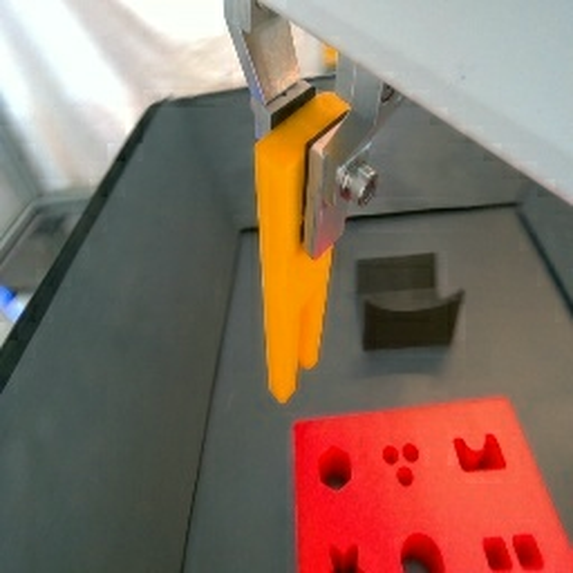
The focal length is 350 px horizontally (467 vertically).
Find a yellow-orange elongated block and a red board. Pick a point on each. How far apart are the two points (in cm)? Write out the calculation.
Yellow-orange elongated block: at (296, 287), depth: about 16.5 cm
Red board: at (457, 486), depth: about 32.7 cm
Offset in the image plane: about 21.3 cm
Depth offset = 32.7 - 16.5 = 16.2 cm
Total distance = sqrt(offset in the image plane^2 + depth offset^2) = sqrt(21.3^2 + 16.2^2) = 26.8 cm
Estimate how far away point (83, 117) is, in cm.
83.3
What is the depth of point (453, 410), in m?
0.37
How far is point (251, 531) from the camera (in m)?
0.38
